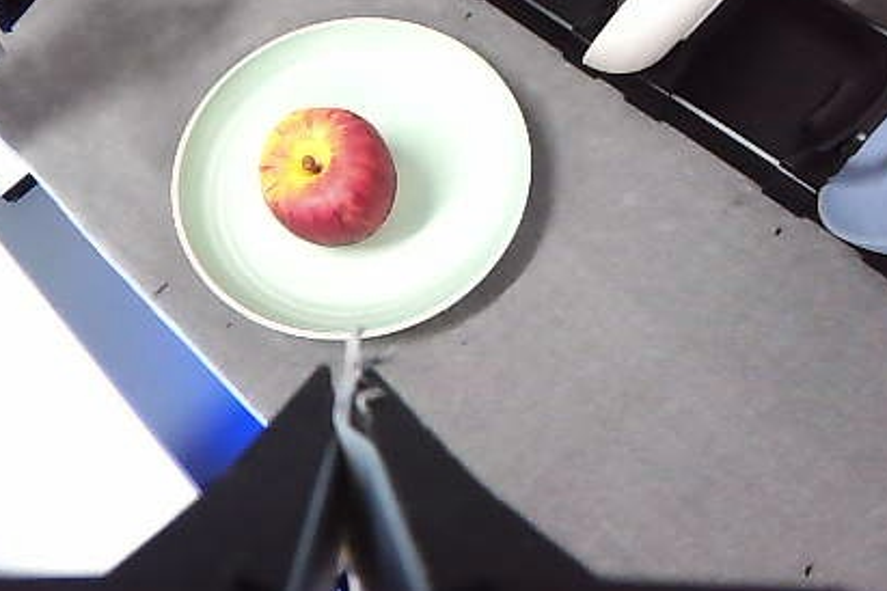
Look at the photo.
Would the plate at x=447, y=119 slide through a gap that the apple only barely fits through?
a) no
b) yes
-> a) no
Suppose a life-size photo of the apple is scaled to the real-world size of the plate at x=447, y=119. Does it get enlarged?
a) yes
b) no
-> a) yes
